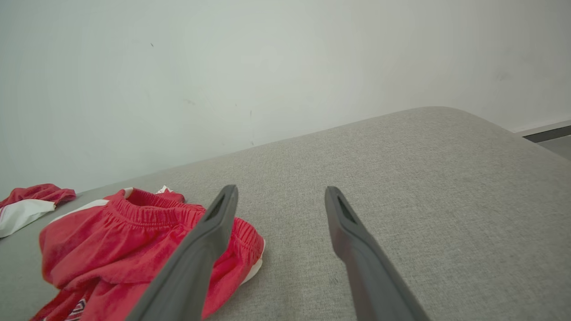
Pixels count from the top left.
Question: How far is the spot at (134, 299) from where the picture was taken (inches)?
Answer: About 6.4 inches

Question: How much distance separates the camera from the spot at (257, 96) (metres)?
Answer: About 0.623 metres

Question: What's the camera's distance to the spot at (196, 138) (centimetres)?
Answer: About 68.8 centimetres

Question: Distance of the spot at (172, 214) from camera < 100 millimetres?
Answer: No

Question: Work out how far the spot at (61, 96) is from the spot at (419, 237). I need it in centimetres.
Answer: About 91.1 centimetres

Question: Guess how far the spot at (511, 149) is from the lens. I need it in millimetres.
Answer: About 245 millimetres

